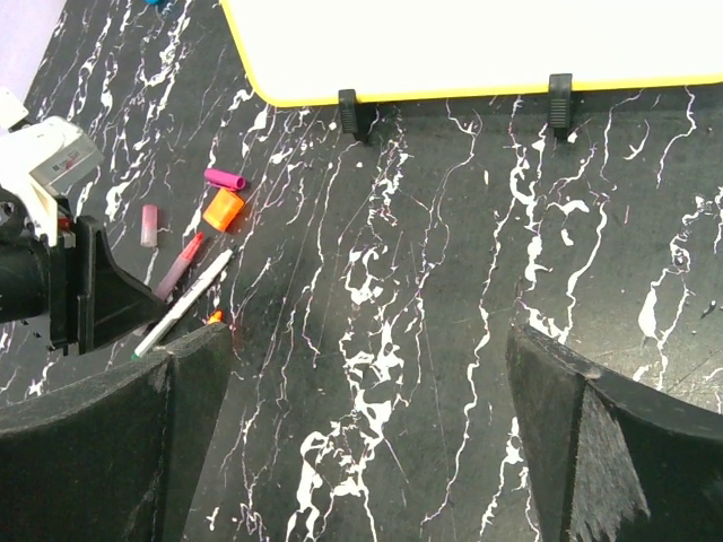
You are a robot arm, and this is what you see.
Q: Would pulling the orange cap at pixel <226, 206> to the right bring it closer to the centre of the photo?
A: yes
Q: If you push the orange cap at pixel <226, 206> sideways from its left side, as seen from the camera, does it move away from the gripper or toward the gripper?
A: toward the gripper
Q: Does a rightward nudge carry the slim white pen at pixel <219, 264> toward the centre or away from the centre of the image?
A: toward the centre
